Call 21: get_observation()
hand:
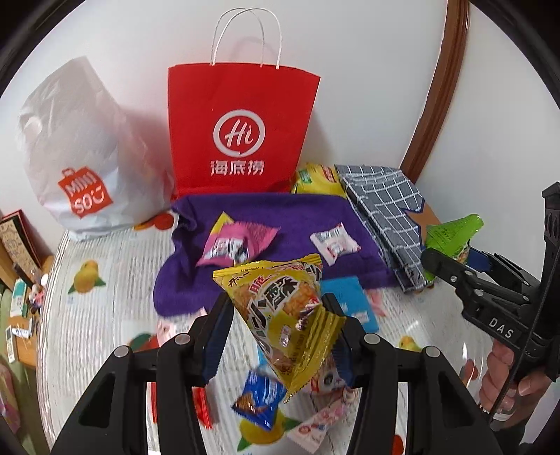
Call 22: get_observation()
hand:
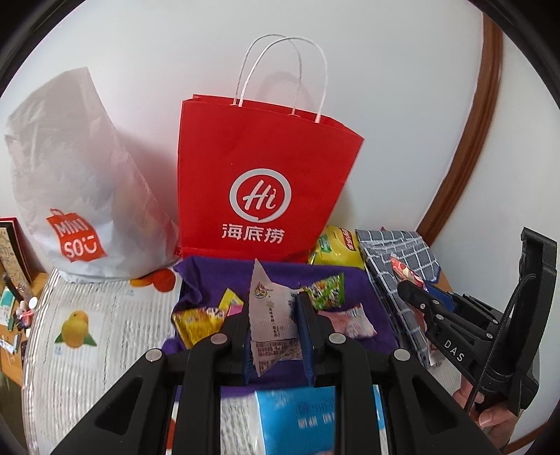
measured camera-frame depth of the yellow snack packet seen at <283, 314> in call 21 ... 8 centimeters
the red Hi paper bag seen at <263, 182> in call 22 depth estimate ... 27 centimeters
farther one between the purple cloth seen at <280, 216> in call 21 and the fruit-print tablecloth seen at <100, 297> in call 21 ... The purple cloth
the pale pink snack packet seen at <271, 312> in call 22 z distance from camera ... 11 centimeters
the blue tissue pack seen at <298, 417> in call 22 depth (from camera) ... 17 centimeters
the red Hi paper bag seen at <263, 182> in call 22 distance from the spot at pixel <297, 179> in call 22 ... 5 centimeters
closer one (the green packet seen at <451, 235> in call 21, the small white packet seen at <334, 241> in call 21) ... The green packet
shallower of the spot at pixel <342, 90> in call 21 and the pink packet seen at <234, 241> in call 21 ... The pink packet seen at <234, 241> in call 21
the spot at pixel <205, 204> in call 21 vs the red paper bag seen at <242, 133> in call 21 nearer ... The red paper bag seen at <242, 133> in call 21
